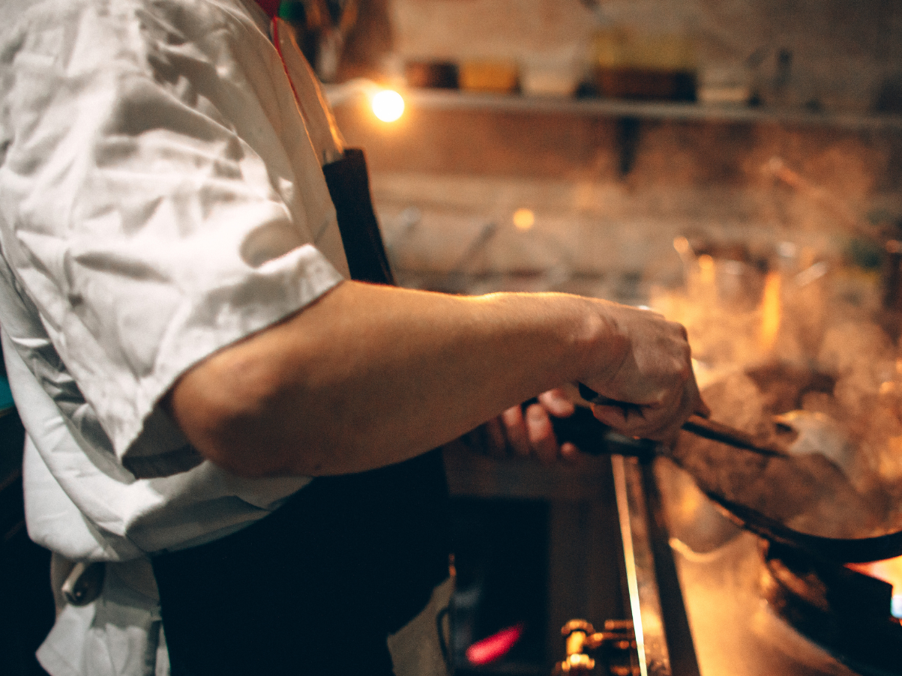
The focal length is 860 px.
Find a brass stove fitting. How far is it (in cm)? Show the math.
Pixel: (595, 646)
Opposite edges: (553, 669), (633, 634)
Size in pixels = √((633 - 553)² + (669 - 634)²) = 87 px
True size ≈ 7.7 cm
Depth = focal length · true size / size in pixels = 860 · 7.7 / 87 = 76.1 cm
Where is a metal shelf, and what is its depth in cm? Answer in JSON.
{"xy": [701, 114], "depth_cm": 152.0}
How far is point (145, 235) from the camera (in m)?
0.40
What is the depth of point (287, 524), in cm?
58.9
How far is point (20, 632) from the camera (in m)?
0.83
